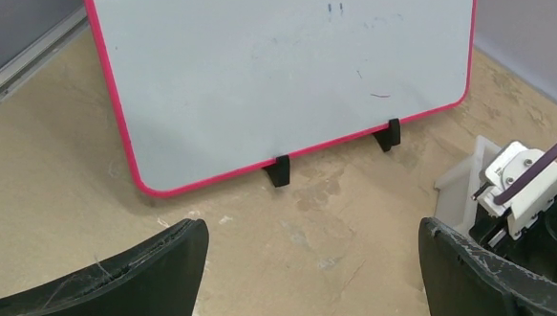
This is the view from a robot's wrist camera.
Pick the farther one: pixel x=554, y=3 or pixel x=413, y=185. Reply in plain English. Out of pixel x=554, y=3 and pixel x=413, y=185, the one further from the camera is pixel x=554, y=3.
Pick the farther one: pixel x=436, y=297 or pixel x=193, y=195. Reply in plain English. Out of pixel x=436, y=297 and pixel x=193, y=195, the one further from the camera is pixel x=193, y=195.
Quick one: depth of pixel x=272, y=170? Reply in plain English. The distance between the lens and pixel x=272, y=170 is 41.3 cm.
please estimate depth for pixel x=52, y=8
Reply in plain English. Pixel x=52, y=8 sits 45.4 cm from the camera.
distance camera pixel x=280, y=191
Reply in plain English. In camera coordinates, pixel x=280, y=191 has a depth of 42.6 cm.
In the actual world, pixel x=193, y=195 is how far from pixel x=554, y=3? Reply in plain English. In the real scene, pixel x=193, y=195 and pixel x=554, y=3 are separated by 58.5 cm, point to point.
